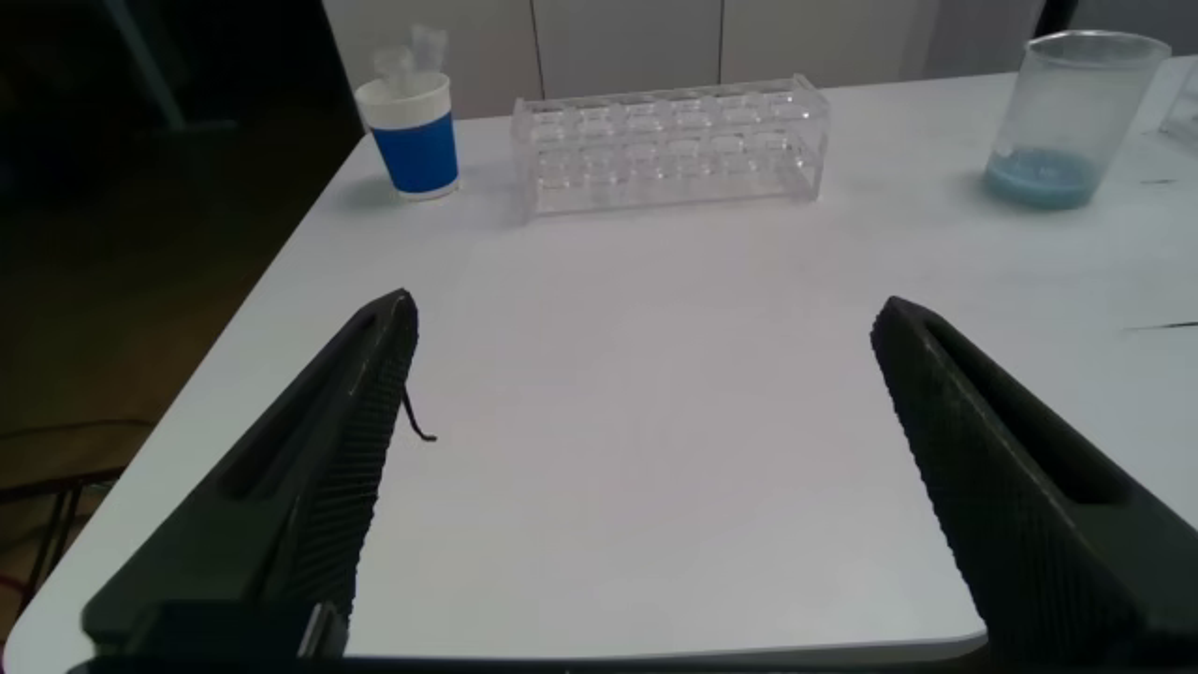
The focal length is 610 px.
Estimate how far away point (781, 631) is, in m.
0.233
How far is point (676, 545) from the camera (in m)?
0.264
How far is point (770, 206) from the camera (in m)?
0.474
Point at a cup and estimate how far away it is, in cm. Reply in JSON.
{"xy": [409, 120], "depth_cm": 48.6}
